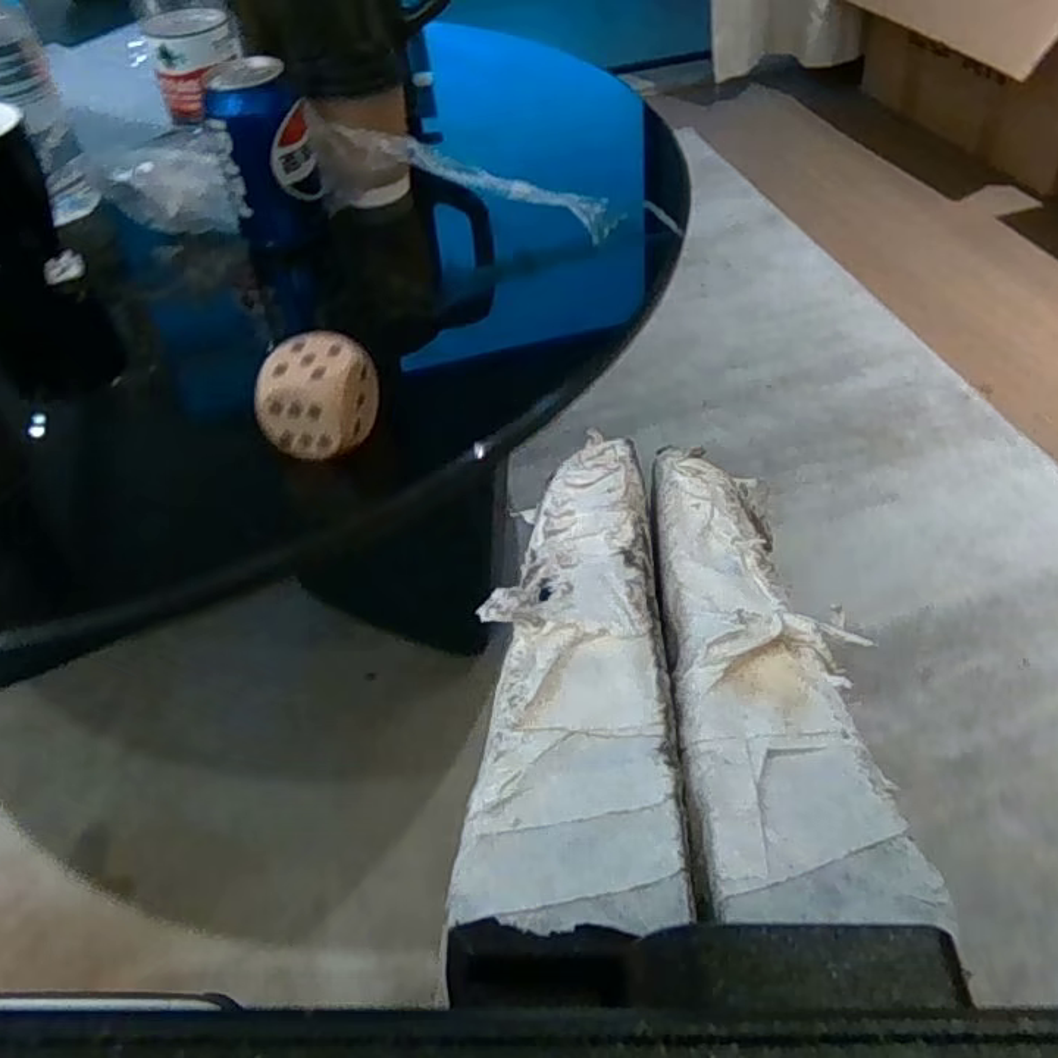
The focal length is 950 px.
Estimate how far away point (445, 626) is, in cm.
93.1
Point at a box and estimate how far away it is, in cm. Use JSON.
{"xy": [980, 63], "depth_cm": 157.2}
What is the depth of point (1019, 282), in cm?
140.7
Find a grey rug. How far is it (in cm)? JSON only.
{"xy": [165, 820], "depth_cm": 83.9}
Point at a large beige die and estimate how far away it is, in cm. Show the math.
Position in the image: (315, 394)
Opposite edges: (317, 332), (317, 459)
Size in pixels = 459 - 332 = 127 px
Real size ≈ 6.9 cm
Distance = focal length × real size / size in pixels = 950 × 6.9 / 127 = 51.6 cm
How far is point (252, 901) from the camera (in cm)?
78.1
